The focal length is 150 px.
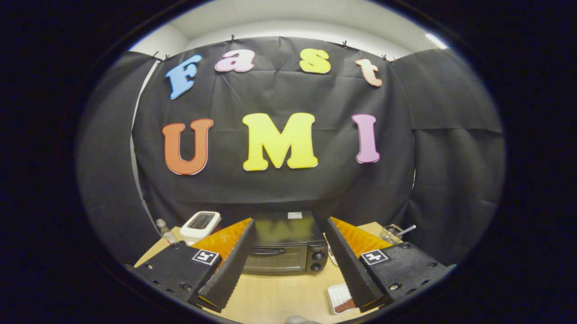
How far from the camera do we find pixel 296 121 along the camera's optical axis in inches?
25.94

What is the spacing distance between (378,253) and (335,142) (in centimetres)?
66.2

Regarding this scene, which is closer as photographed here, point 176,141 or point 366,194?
point 176,141

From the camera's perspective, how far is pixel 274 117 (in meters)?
0.647

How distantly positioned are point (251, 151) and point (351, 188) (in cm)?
53.4

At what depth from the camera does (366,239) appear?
0.289 feet

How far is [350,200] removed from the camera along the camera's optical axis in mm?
698

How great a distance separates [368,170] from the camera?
2.295 feet

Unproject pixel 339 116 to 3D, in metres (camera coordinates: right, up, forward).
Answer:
(0.235, 0.277, 0.669)

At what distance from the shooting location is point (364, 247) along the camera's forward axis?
0.078 m

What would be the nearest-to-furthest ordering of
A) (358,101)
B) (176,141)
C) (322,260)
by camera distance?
(322,260)
(176,141)
(358,101)

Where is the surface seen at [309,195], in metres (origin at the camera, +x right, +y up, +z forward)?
(0.079, -0.172, 0.664)

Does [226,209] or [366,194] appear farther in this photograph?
[366,194]

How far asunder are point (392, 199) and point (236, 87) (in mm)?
1163

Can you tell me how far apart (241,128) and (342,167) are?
0.525 metres

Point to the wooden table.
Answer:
(279, 299)

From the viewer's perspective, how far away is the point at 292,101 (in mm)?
648

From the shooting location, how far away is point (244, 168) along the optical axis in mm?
631
